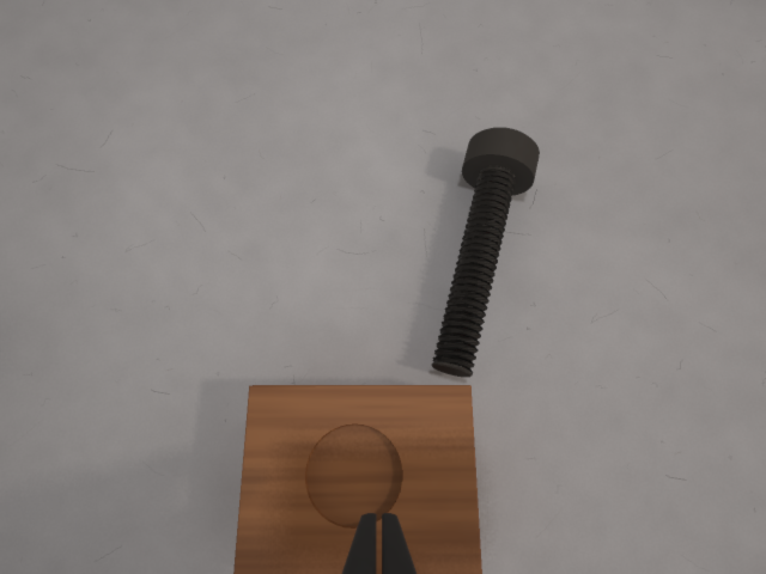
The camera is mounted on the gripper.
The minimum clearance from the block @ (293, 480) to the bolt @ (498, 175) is 6 millimetres.
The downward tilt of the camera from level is 71 deg.
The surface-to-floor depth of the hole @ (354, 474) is 4 millimetres.
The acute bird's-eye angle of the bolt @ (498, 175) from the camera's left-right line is 74 deg.
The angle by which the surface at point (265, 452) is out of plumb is 90 deg.
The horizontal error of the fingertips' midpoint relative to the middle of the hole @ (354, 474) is 11 millimetres.
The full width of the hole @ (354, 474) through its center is 30 millimetres.
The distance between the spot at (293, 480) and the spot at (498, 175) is 138 millimetres.
